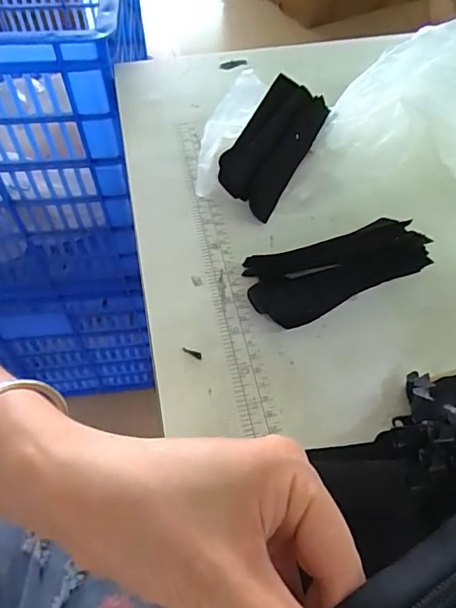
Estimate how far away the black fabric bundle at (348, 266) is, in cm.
35.3
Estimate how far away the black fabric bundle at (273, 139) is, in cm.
41.2
